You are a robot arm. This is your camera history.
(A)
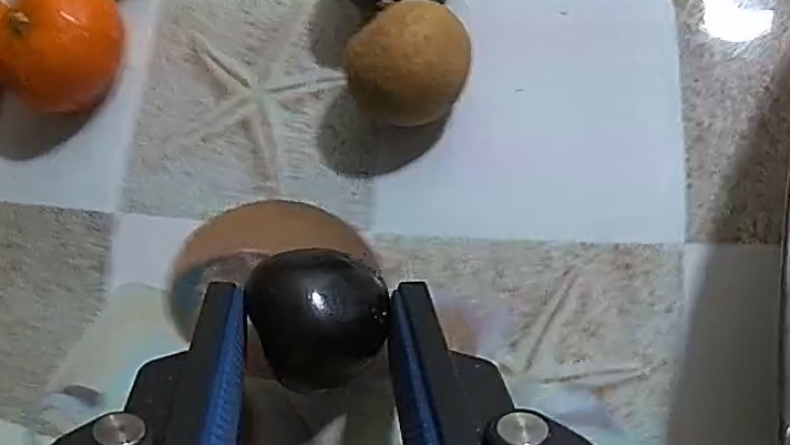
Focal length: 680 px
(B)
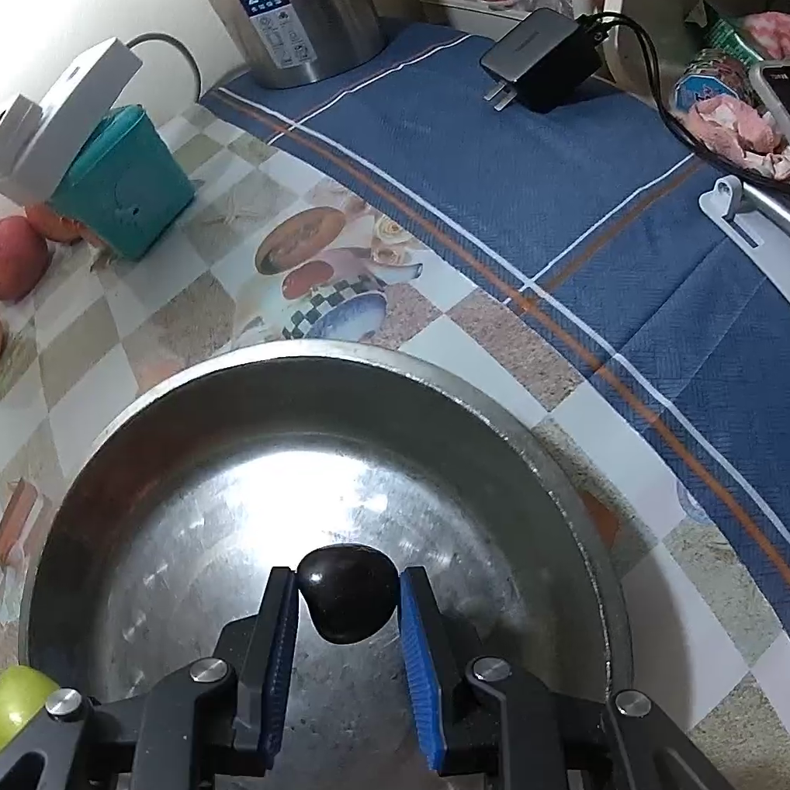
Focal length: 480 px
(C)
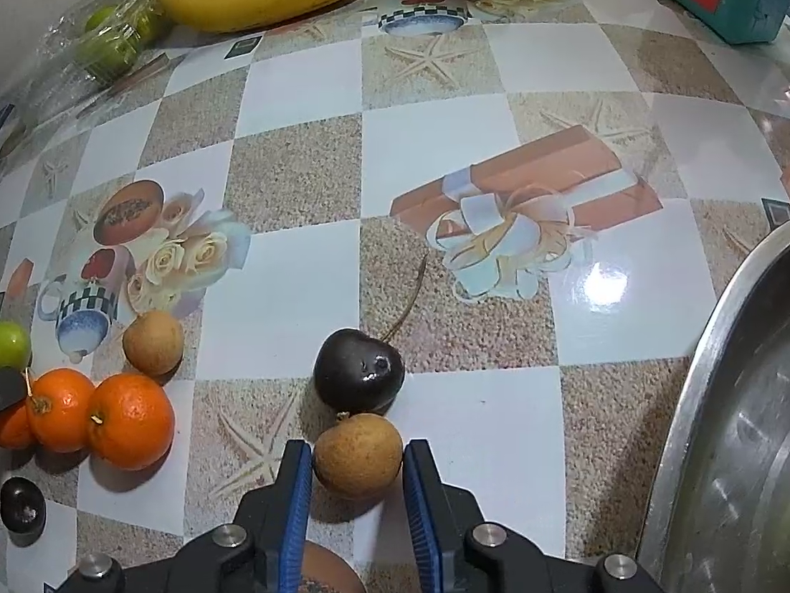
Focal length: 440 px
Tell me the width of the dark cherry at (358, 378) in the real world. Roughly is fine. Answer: approx. 0.03 m
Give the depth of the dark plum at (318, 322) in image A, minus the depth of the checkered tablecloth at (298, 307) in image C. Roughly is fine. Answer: -0.05 m
